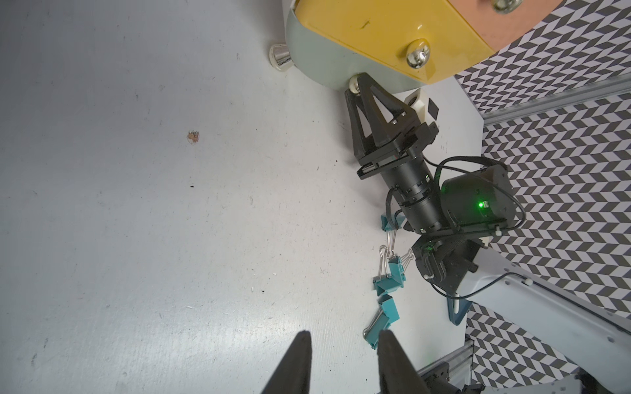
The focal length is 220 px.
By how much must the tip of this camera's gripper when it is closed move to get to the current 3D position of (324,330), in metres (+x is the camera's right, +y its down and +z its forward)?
(-0.014, 0.114, 0.231)

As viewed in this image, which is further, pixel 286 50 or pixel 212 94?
pixel 286 50

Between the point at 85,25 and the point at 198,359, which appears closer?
the point at 85,25

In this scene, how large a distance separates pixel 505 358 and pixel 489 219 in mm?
698

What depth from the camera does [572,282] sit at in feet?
2.016

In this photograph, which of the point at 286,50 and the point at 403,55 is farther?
the point at 286,50

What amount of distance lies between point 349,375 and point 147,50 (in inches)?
17.98

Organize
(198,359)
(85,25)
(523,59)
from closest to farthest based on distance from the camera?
(85,25)
(198,359)
(523,59)

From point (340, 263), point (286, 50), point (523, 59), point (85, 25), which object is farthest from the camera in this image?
point (523, 59)

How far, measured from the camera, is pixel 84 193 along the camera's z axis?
6.63 inches

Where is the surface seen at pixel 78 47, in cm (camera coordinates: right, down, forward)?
(-19.1, -11.5, 16.5)

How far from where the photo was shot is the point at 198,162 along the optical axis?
21.7 centimetres

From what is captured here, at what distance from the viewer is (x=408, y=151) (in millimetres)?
252

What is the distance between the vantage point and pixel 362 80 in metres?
0.249

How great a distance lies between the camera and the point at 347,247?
355 millimetres

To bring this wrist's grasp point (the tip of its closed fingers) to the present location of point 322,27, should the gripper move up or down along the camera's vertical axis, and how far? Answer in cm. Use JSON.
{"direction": "up", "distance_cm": 18.6}

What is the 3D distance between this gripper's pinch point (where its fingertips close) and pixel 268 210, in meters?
0.195

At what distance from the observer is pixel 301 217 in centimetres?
29.7

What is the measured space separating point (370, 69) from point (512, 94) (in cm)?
69.3

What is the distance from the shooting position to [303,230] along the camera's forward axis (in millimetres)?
299

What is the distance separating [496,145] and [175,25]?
36.54 inches

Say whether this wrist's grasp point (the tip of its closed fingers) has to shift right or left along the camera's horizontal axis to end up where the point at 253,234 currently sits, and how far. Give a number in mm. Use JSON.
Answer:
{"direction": "left", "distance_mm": 93}

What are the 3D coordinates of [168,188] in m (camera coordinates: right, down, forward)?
(-0.152, -0.020, 0.202)

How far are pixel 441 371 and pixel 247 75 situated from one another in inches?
27.76

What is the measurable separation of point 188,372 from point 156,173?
18.0 cm

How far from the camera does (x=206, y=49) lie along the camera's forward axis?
0.219 m

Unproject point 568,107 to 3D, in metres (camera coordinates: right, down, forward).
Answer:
(0.696, -0.296, 0.660)
